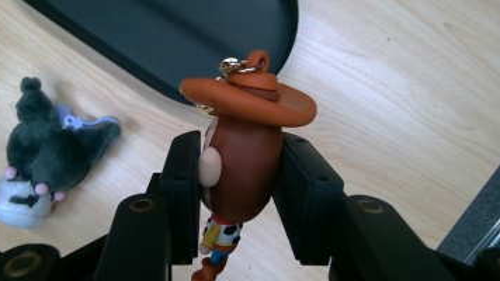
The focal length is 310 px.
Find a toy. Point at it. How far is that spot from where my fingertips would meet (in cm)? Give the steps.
Where the fingertips would meet: at (237, 163), depth ~ 11.2 cm
Toy: at (56, 144), depth ~ 25.8 cm
Forward = object depth - fingertip depth = 25.8 - 11.2 = 14.6 cm
Right of the fingertips ~ -14.1 cm
Down from the fingertips ~ -0.8 cm
Distance = sqrt(forward**2 + right**2 + down**2) = sqrt(14.6**2 + (-14.1)**2 + (-0.8)**2) = 20.3 cm
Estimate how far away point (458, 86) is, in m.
0.28
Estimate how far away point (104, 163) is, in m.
0.30
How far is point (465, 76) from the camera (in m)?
0.28
